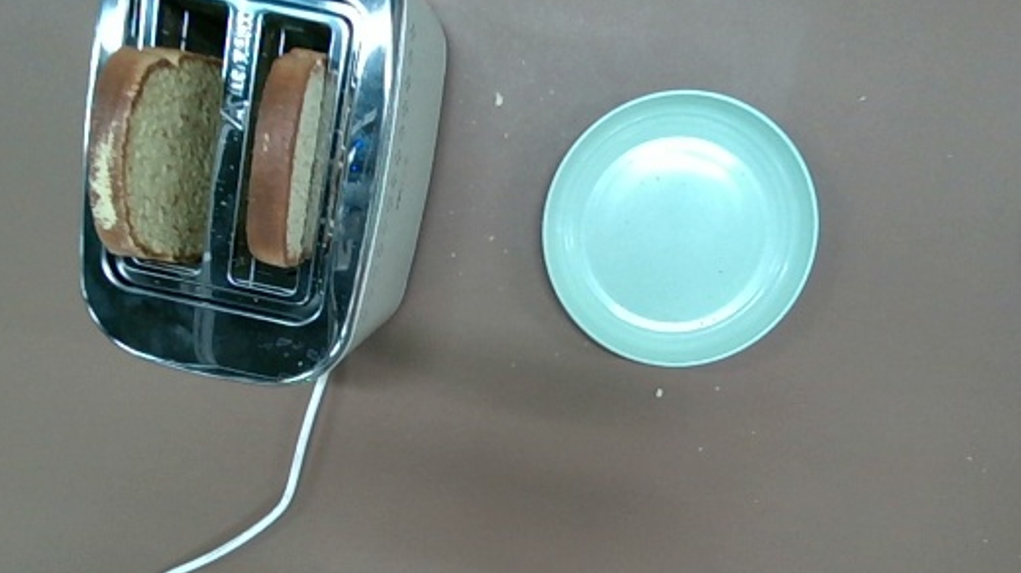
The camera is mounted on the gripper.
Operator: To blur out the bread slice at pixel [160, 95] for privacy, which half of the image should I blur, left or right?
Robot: left
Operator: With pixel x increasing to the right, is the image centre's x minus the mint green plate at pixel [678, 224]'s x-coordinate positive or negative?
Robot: negative
